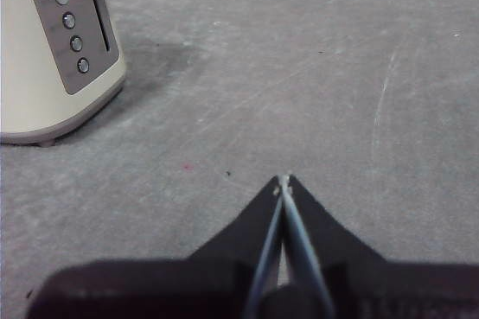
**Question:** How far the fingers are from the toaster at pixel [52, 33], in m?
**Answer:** 0.281

